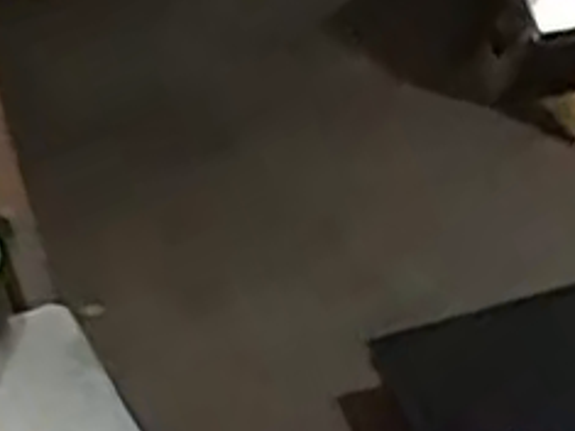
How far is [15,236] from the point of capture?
622 mm

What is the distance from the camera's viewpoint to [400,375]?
1738 millimetres

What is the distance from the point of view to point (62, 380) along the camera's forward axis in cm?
57.8

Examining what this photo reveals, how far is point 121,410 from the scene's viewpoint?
1.814 feet
